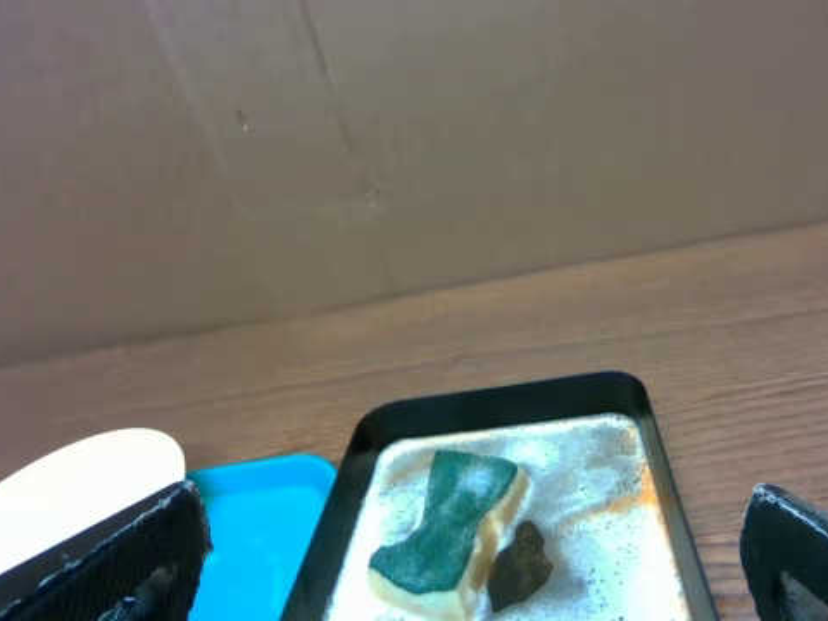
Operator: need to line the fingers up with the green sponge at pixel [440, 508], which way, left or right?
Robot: The answer is left.
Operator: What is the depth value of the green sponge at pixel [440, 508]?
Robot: Its depth is about 11.6 inches.
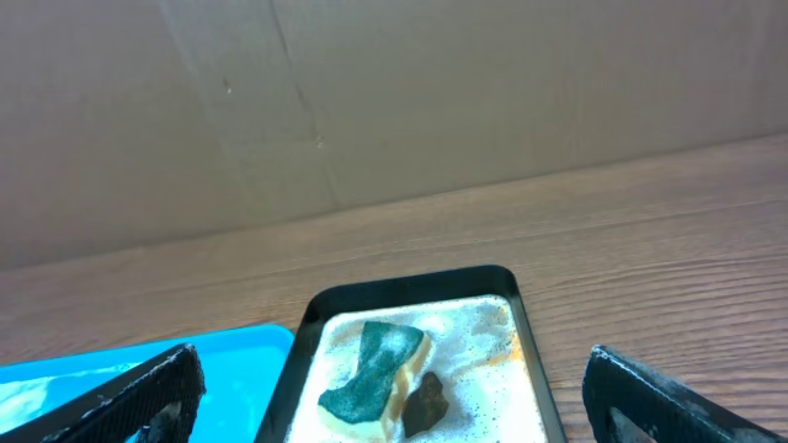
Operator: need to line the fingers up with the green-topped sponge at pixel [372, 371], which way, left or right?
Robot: The answer is left.
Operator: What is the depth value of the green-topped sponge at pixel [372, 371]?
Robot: Its depth is about 11.3 inches.
